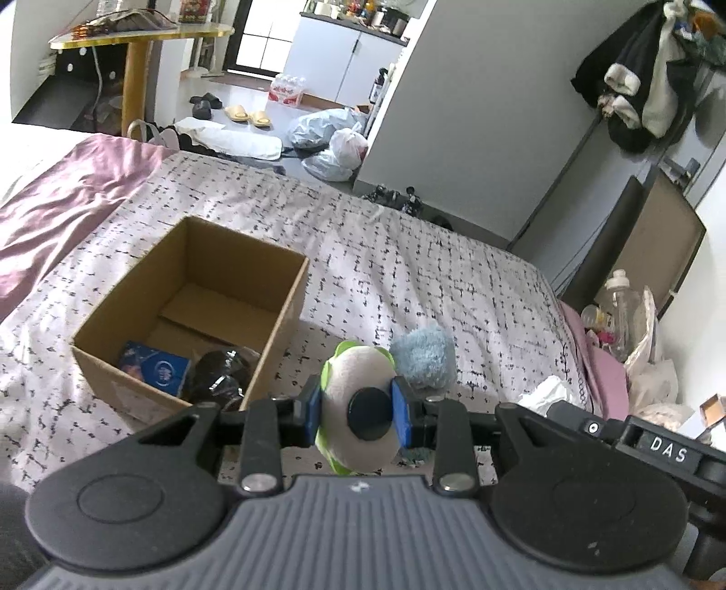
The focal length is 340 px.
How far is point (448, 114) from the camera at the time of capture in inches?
50.31

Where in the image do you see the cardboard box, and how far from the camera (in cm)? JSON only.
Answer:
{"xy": [136, 272], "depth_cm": 26.2}

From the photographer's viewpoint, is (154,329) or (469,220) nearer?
(154,329)

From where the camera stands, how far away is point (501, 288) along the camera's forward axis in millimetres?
598

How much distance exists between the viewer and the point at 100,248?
1.199 feet

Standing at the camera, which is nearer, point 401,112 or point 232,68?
point 401,112

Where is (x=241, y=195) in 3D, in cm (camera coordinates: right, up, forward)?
(-20.2, 18.5, 53.7)

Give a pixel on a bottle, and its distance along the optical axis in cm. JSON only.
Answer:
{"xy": [624, 304], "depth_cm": 62.7}

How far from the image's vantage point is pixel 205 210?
0.493 meters

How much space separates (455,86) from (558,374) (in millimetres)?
1251

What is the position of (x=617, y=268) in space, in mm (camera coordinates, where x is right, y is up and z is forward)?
(645, 86, 656)

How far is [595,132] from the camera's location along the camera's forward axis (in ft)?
3.750

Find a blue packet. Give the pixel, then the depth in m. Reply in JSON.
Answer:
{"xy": [154, 372], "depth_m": 0.260}

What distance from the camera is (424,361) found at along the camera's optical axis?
1.084 feet

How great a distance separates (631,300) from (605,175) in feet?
2.608

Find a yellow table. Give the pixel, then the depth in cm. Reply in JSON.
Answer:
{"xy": [136, 55], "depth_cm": 58.8}

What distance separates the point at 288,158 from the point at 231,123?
54.5 centimetres

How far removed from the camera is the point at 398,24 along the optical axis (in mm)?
1924

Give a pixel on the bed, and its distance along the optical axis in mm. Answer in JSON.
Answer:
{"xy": [409, 272], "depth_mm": 544}

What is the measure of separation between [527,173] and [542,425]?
5.540ft

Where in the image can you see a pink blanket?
(68, 200)

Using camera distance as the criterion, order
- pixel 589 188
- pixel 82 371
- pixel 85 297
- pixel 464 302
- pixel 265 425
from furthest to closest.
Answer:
1. pixel 589 188
2. pixel 464 302
3. pixel 85 297
4. pixel 82 371
5. pixel 265 425

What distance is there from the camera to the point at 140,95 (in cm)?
70.5
